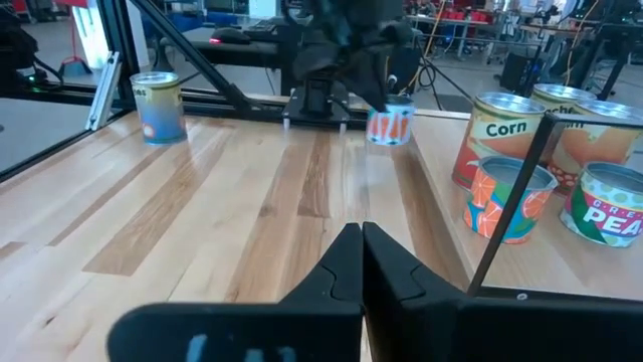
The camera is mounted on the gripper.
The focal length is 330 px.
Operator: What is the depth separation between the spot at 588,169 and the spot at 219,50, the farther of the two? Round it.
Robot: by 68 cm
Operator: What is the depth separation between the spot at 589,240 and the orange label seen at 391,125, the farther of the two? Round it.
Robot: by 16 cm
Operator: What is the depth separation between the spot at 99,305 and the spot at 338,170, the farther of the two? Round it.
Robot: by 23 cm
Operator: In this picture, how far from the camera is the spot at 614,224? Round it.
Robot: Around 31 cm.
Operator: i need the depth for the spot at 16,338
Round it.
Robot: About 24 cm.
Operator: Not the pixel distance, the real one: how far is the spot at 219,50 from the orange label seen at 391,125? Round it.
Robot: That's roughly 75 cm.
Operator: Report the point-to-point distance between the spot at 99,305 and the spot at 588,169. Round it.
Robot: Straight line: 47 cm.
